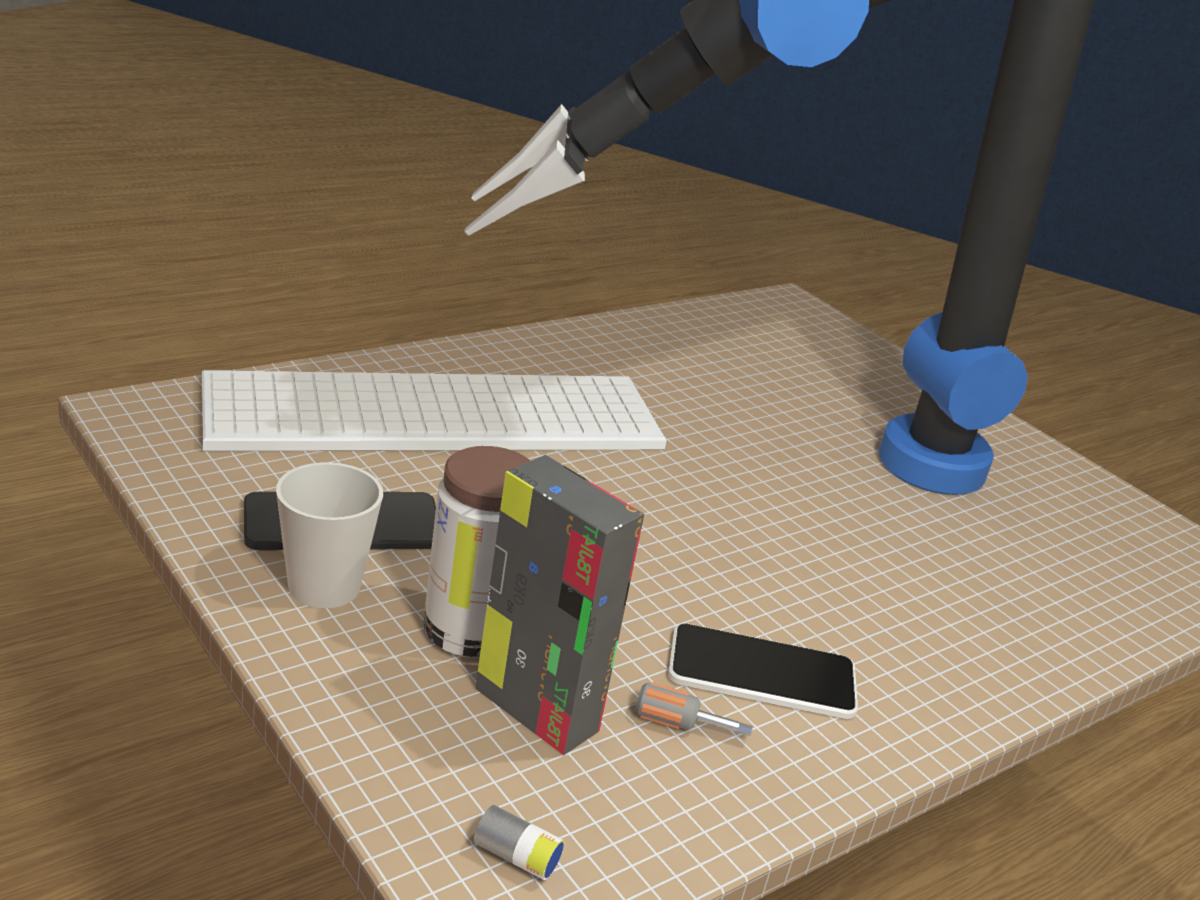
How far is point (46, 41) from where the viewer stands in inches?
166.85

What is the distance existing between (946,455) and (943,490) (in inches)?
1.38

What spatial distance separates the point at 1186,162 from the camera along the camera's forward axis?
3.552 meters

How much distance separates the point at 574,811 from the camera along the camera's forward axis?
84.4cm

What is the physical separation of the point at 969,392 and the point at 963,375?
23 mm

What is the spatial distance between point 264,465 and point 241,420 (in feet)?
0.185

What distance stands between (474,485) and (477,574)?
0.222ft

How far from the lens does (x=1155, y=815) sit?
6.073ft

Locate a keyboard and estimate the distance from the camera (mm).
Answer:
[422, 412], 1229 mm

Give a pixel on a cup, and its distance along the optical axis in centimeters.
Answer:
(327, 542), 94.2 centimeters

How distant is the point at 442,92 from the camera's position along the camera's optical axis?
4438 mm

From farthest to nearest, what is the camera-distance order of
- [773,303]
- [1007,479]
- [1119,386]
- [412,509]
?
[1119,386], [773,303], [1007,479], [412,509]

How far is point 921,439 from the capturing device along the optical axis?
1291 mm

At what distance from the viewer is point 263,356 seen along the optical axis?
2616 millimetres

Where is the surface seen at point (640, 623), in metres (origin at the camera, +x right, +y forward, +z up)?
(0.032, 1.028, -0.138)

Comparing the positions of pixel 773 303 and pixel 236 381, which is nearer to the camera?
pixel 236 381

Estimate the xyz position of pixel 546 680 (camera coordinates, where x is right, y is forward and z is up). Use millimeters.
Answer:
(-36, 874, -156)

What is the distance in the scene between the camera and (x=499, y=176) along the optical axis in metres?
1.040

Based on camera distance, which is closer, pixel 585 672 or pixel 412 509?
pixel 585 672
